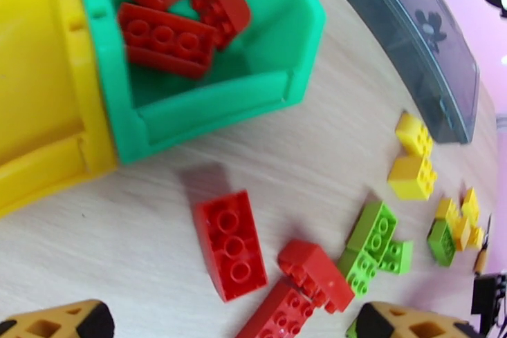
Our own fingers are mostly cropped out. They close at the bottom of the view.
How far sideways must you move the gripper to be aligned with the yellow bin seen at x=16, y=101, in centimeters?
left: 13.7 centimeters
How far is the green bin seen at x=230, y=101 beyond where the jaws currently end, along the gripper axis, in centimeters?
9.6 centimeters
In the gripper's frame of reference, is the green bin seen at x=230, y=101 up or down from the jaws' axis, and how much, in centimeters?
up: 5.1 centimeters
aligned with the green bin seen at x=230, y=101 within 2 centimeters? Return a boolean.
false
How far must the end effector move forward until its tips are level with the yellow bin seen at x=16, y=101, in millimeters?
86 millimeters
